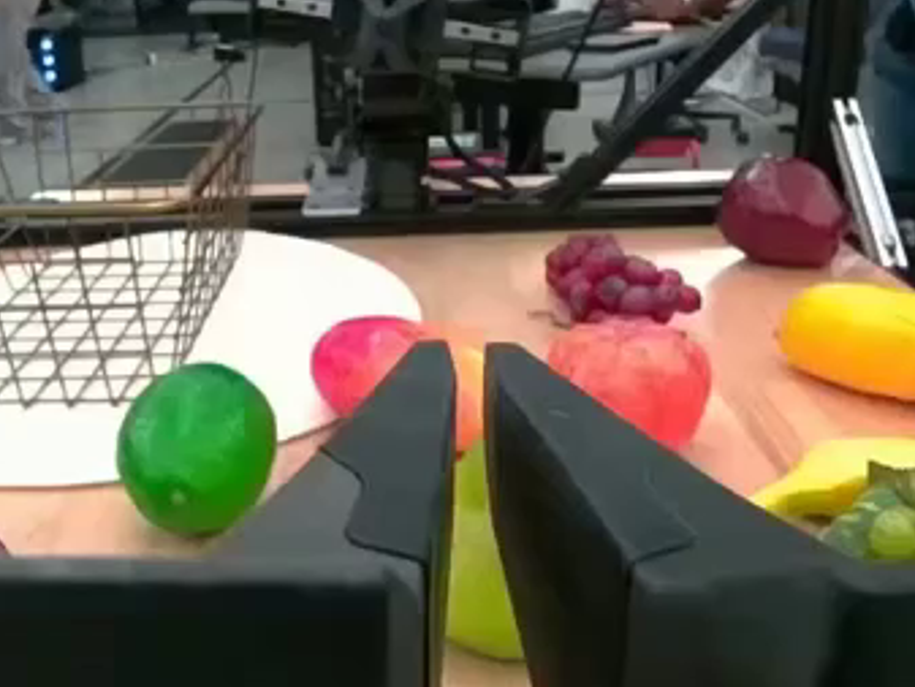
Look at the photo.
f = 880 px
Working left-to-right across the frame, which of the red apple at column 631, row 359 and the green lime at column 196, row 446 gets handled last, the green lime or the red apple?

the red apple

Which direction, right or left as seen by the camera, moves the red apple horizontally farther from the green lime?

right

